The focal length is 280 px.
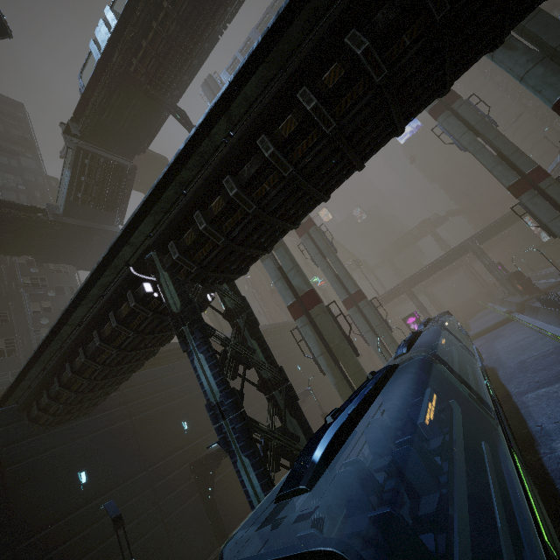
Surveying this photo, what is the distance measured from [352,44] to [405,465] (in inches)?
310

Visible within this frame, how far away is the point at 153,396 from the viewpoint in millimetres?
19688

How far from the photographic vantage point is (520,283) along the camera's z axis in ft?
130

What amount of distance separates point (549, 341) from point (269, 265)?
2315cm

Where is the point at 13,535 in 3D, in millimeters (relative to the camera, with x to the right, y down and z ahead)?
(-11508, 11017, 12094)

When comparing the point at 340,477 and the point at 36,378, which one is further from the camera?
the point at 36,378

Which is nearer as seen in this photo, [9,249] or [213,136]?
[213,136]

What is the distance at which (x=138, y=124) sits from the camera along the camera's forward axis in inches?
898

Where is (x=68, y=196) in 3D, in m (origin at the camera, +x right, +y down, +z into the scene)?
(-17.32, -6.85, 22.95)

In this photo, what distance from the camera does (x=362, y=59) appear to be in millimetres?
5582

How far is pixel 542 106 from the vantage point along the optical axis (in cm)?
5253

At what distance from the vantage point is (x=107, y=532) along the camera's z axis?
13992 mm

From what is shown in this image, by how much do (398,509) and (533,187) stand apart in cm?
2410

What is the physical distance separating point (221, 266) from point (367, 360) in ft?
166

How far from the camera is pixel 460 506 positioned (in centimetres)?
391

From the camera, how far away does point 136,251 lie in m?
9.41

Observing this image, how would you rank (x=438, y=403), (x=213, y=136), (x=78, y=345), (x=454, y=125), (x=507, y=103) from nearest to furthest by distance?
(x=213, y=136) < (x=438, y=403) < (x=78, y=345) < (x=454, y=125) < (x=507, y=103)

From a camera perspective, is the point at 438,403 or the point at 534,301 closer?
the point at 438,403

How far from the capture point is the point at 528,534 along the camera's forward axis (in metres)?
4.59

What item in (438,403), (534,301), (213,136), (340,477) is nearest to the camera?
(340,477)

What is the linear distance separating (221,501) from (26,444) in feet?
40.0

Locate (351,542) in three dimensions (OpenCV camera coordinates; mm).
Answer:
(2151, 7904, 8445)

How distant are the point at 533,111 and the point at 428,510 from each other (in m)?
79.7
